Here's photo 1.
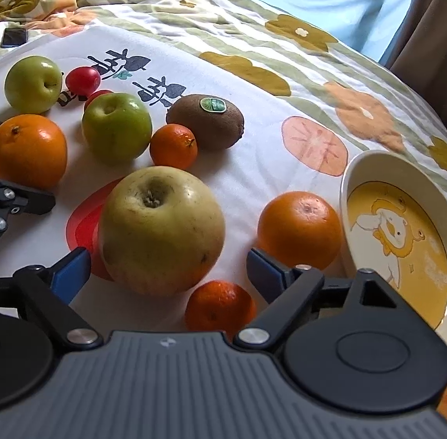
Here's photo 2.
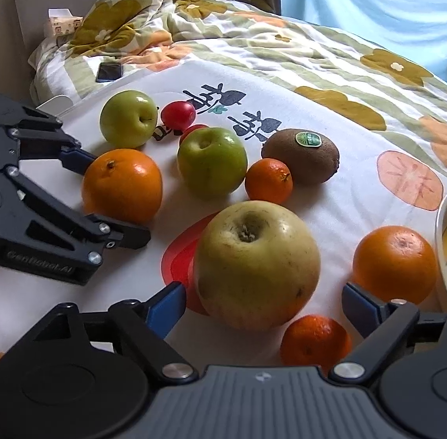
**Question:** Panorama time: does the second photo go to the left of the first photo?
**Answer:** yes

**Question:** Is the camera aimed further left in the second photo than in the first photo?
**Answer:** yes

